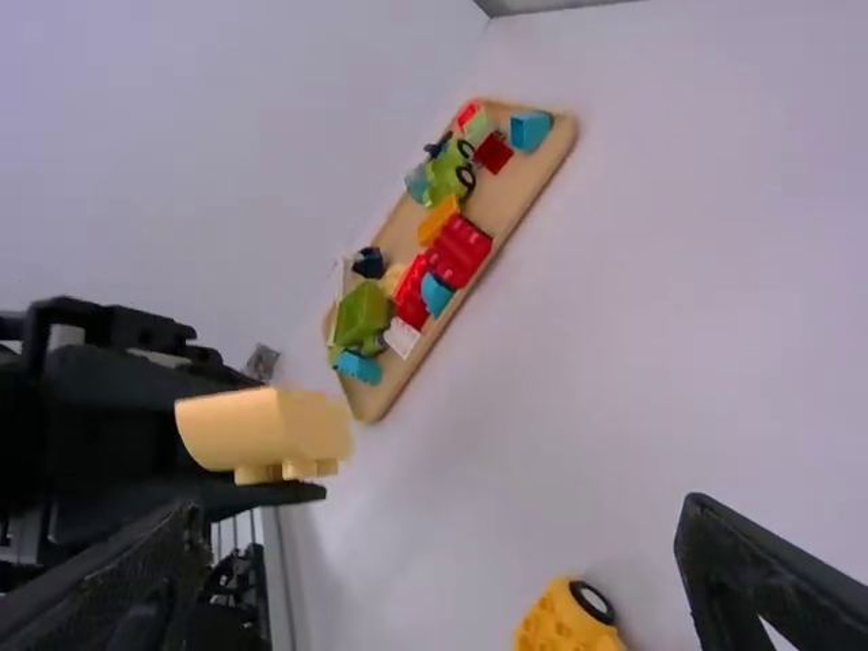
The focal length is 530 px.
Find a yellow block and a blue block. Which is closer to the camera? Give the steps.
Yellow block: at (429, 229), depth: about 59.6 cm
Blue block: at (529, 128), depth: about 52.5 cm
Depths: 52.5 < 59.6
Answer: blue block
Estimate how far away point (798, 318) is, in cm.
27.9
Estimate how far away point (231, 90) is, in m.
0.714
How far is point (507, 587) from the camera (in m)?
0.351
